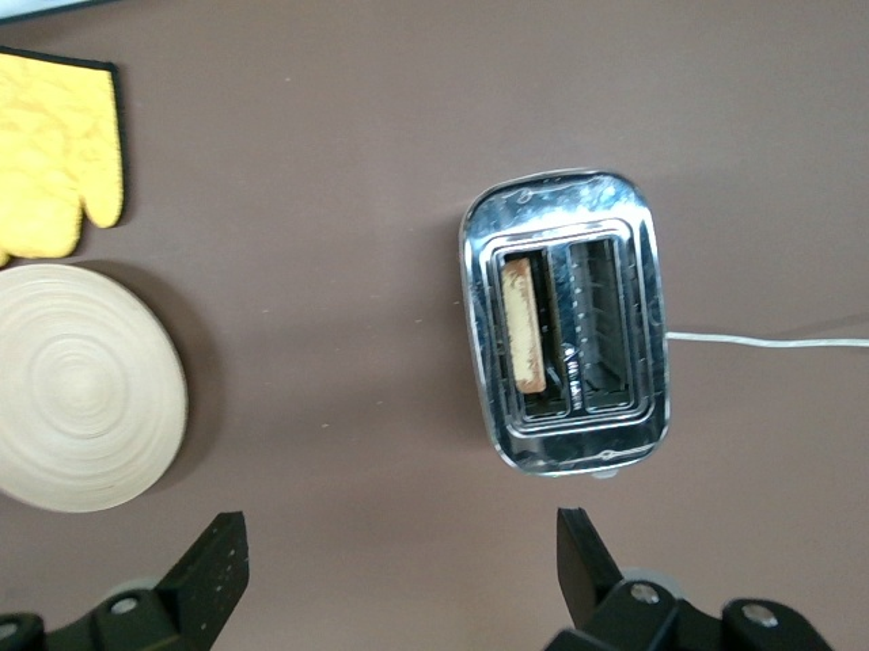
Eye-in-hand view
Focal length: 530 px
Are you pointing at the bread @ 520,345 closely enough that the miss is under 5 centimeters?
No.
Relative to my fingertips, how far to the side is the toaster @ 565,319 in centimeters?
From here, 11.6 centimeters right.
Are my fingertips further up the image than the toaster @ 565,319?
No.
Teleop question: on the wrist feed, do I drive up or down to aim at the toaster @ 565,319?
Looks like up.
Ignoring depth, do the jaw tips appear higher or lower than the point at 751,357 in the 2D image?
The jaw tips are lower in the 2D image.
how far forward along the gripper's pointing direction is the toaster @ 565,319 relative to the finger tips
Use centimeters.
Around 26.5 centimeters forward.
